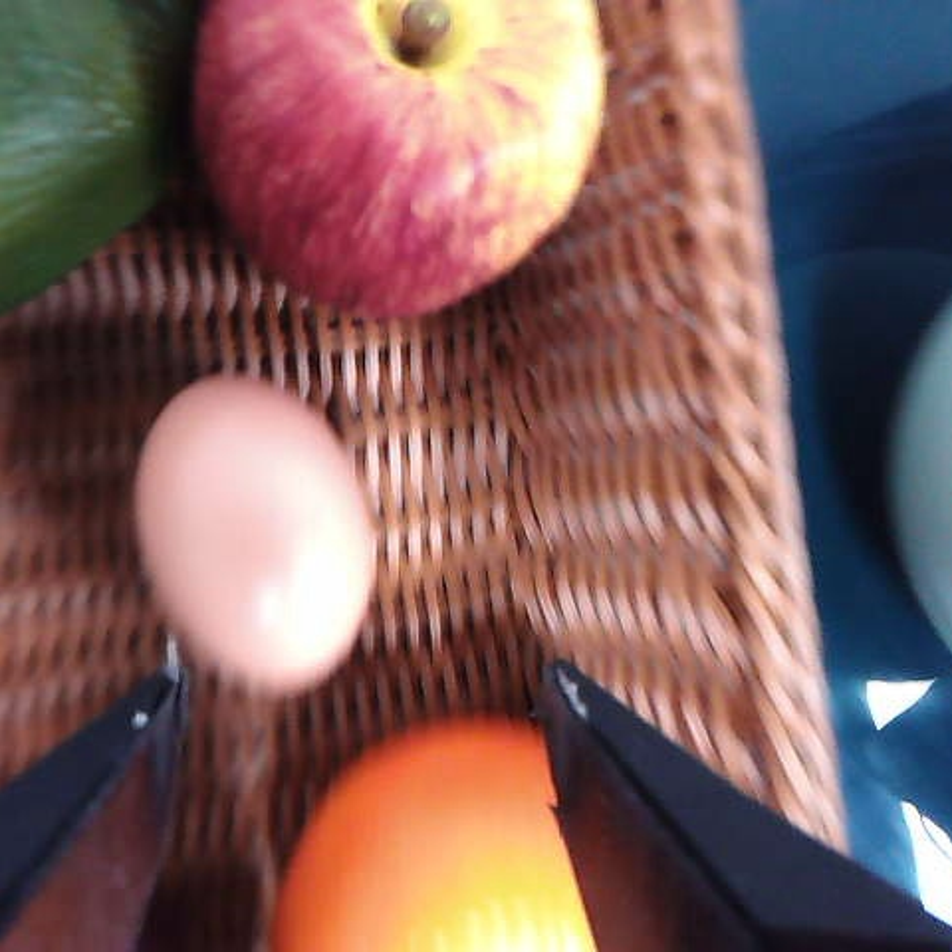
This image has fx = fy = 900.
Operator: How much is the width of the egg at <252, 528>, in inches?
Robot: 1.8 in
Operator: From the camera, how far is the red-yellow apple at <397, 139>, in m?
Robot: 0.131 m
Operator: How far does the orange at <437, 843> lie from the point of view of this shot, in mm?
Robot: 150 mm
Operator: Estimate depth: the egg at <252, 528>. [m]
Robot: 0.158 m
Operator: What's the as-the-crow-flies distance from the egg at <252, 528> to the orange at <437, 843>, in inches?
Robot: 2.4 in
